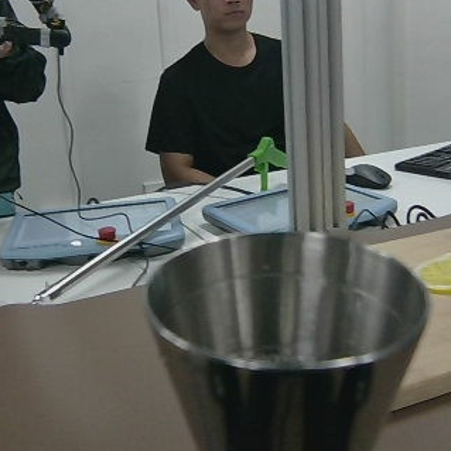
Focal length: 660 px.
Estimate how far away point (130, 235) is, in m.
1.029
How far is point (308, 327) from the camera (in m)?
0.141
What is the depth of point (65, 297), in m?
0.914
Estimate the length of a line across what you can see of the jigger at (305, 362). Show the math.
Real size: about 3.9 cm
Opposite edges: (166, 362), (407, 362)
Size in pixels = 407 - 166 = 241 px
